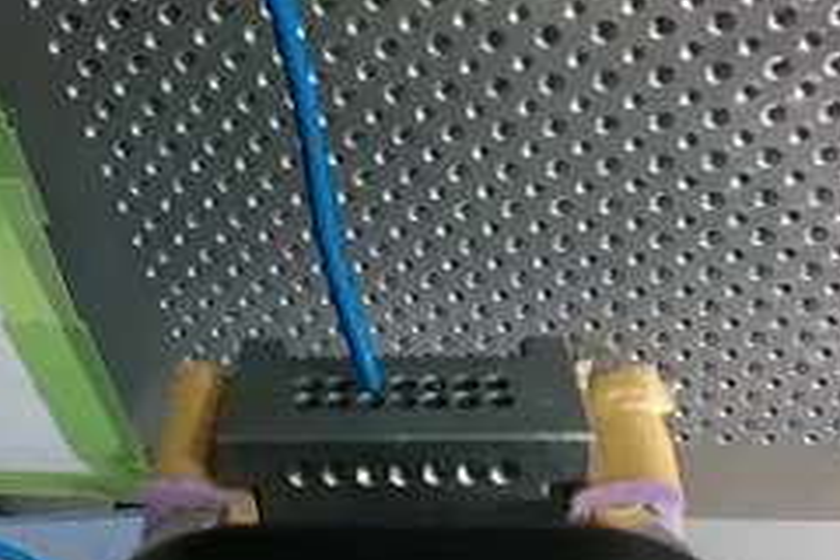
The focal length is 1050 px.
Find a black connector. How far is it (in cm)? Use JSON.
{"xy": [404, 439], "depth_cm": 11.1}
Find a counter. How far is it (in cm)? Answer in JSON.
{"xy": [792, 64], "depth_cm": 37.9}
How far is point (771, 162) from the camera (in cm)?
41.0
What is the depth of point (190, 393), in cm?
12.4
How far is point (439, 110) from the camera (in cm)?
41.1
